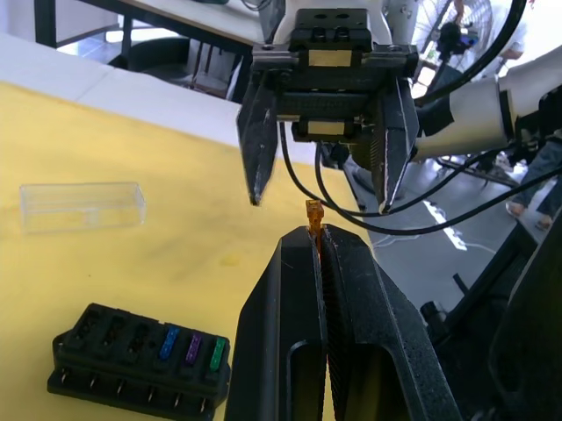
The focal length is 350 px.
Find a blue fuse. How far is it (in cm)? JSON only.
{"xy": [172, 332], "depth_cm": 21.6}
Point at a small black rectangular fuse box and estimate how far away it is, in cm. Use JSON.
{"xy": [126, 360], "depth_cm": 19.5}
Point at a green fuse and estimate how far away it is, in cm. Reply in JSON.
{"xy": [217, 354], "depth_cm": 21.3}
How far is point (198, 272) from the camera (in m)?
0.306
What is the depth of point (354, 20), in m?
0.169
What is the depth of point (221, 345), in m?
0.220
